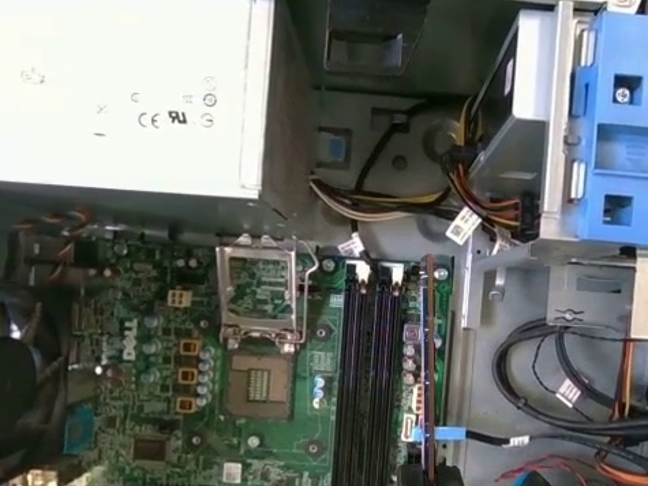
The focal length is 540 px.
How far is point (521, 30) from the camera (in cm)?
19.9
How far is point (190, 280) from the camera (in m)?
0.341
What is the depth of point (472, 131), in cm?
30.4
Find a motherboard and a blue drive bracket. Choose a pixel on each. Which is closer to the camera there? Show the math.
Motherboard: at (257, 408), depth ≈ 34.4 cm
Blue drive bracket: at (635, 108), depth ≈ 19.1 cm
Comparison: 19.1 < 34.4
Answer: blue drive bracket
